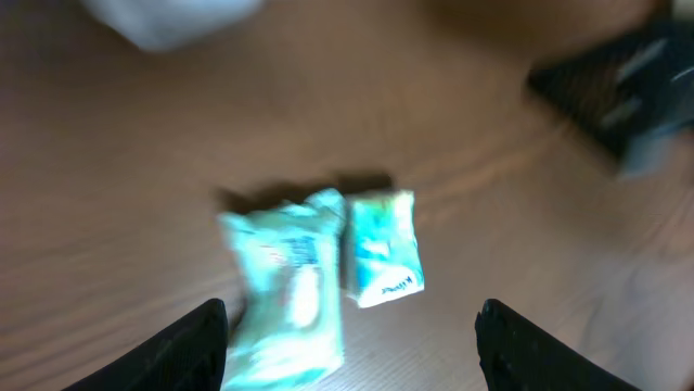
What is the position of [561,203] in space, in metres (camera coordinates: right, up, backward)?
(0.212, -0.008, -0.351)

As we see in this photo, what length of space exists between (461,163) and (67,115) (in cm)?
27.4

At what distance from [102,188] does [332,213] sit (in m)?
0.134

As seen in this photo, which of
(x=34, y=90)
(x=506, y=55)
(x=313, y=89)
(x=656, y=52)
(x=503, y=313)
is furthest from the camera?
(x=506, y=55)

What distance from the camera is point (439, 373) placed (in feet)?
0.964

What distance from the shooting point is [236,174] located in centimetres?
22.8

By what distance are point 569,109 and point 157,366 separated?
0.192m

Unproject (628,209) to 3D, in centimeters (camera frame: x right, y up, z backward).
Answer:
(31.6, -1.5, -39.5)

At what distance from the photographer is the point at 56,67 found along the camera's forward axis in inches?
7.49

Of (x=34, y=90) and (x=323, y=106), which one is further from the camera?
(x=323, y=106)

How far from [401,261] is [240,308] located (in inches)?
4.39

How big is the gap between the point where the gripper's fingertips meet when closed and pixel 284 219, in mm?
124

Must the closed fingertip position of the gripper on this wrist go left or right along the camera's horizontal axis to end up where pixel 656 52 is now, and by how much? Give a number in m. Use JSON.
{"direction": "right", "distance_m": 0.118}

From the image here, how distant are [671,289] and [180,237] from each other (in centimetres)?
55.2

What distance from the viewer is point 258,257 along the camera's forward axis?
20.9 cm

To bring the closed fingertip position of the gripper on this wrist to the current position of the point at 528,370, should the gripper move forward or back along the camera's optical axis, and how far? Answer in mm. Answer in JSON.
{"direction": "back", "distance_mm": 29}

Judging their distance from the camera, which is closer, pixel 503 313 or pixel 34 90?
pixel 503 313

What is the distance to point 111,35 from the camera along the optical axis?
200 mm

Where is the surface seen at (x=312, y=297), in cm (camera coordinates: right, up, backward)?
(-2.2, -6.1, -21.2)

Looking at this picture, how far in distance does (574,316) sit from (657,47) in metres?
0.313

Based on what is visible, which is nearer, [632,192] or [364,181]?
[364,181]

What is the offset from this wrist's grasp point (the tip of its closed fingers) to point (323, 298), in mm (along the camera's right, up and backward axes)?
(-15, -29, -121)

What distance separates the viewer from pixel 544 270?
342 millimetres

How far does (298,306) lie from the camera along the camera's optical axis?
0.209 m

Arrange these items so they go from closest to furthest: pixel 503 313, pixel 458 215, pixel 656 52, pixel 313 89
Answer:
1. pixel 503 313
2. pixel 656 52
3. pixel 313 89
4. pixel 458 215

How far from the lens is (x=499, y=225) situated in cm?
31.8

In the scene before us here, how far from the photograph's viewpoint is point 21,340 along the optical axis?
18.6 cm
